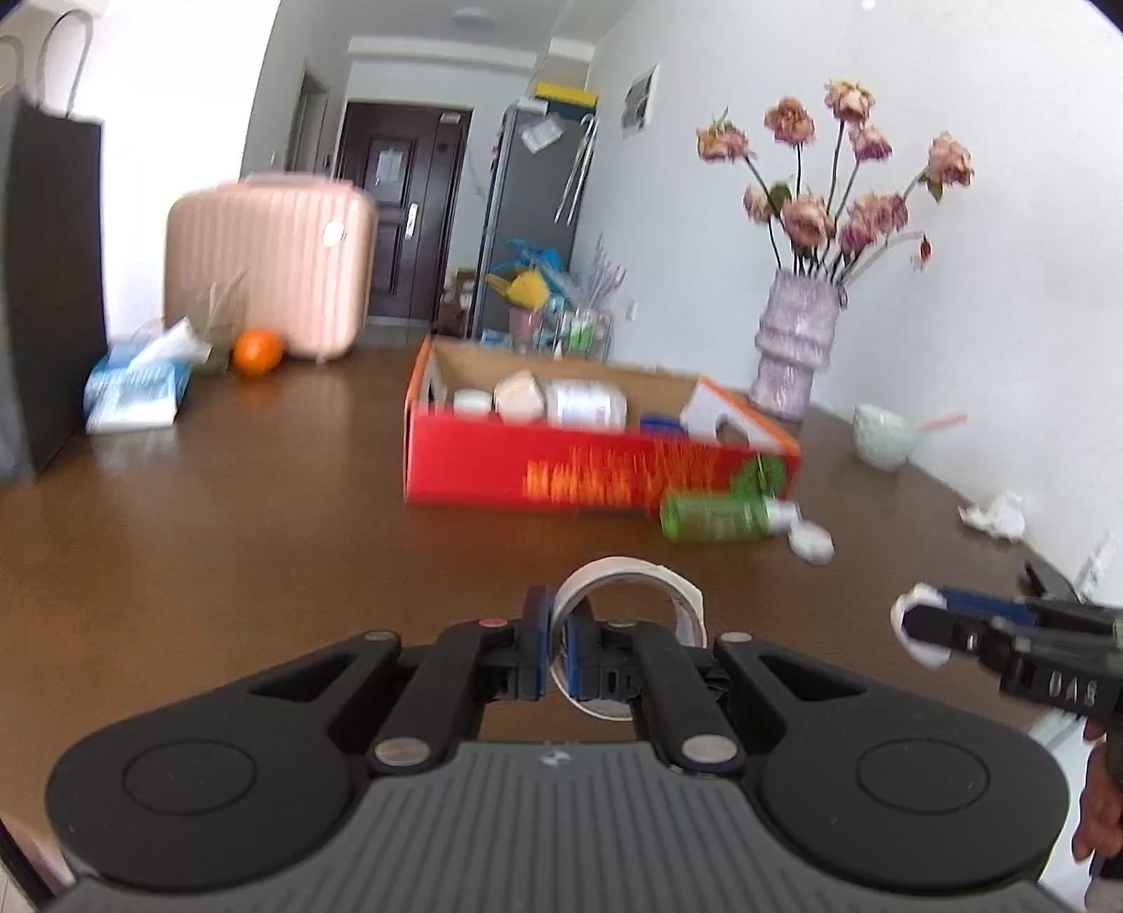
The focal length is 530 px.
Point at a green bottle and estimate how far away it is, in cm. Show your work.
Location: (692, 518)
Edge pixels: (729, 497), (730, 540)
Apparent size = √((730 − 729)² + (540 − 497)²) = 43 px
True size ≈ 3.4 cm
Depth = focal length × true size / apparent size = 530 × 3.4 / 43 = 41.9 cm
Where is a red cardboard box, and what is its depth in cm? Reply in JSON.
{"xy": [477, 461], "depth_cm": 36.6}
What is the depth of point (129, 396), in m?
0.371
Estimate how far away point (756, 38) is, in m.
1.125
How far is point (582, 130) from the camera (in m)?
2.748
